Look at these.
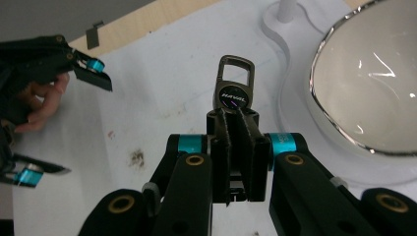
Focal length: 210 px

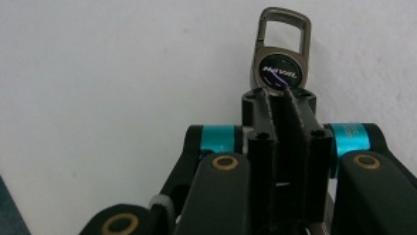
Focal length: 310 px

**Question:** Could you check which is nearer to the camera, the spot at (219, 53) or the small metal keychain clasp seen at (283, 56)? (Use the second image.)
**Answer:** The small metal keychain clasp seen at (283, 56)

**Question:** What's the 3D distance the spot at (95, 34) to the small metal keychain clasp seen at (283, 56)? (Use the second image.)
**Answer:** 105 millimeters

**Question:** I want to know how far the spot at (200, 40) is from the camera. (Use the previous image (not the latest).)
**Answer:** 309 millimeters

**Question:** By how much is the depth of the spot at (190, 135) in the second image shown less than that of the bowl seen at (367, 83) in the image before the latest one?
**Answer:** 135 millimeters

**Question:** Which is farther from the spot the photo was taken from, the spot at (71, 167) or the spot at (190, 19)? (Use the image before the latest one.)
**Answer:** The spot at (190, 19)

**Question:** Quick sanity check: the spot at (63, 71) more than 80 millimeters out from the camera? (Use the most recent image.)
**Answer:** Yes

